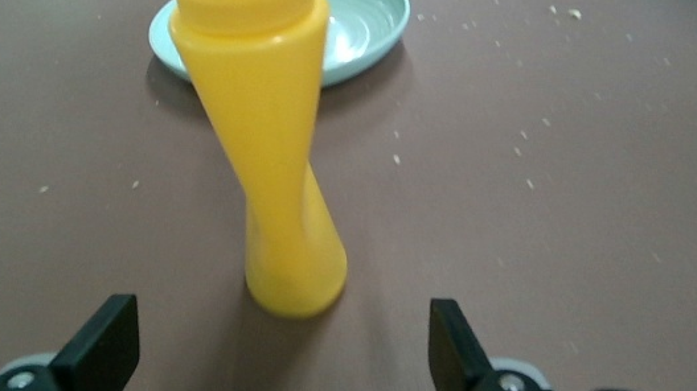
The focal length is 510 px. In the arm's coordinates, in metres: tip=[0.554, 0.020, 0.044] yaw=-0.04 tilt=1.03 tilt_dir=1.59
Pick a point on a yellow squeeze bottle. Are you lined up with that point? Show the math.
Yellow squeeze bottle: at (249, 19)
Spot straight below the gripper: (305, 381)
Error right in the picture ≈ 0.001 m
Error up in the picture ≈ 0.025 m
Picture right, in the arm's axes = (cos(yaw), sin(yaw)) = (cos(-0.04), sin(-0.04)) = (0.999, -0.040)
Picture up, in the arm's axes = (-sin(yaw), cos(yaw)) = (0.040, 0.999)
Move = error right × picture right + error up × picture up = 0.001 × (0.999, -0.040) + 0.025 × (0.040, 0.999) = (0.002, 0.025) m
Goal = tip + move = (0.554, 0.020) + (0.002, 0.025) = (0.556, 0.045) m
Distance to move = √(0.002² + 0.025²) = 0.025 m
Lined up (within 0.02 m)? 0.025 ≥ 0.02, so no
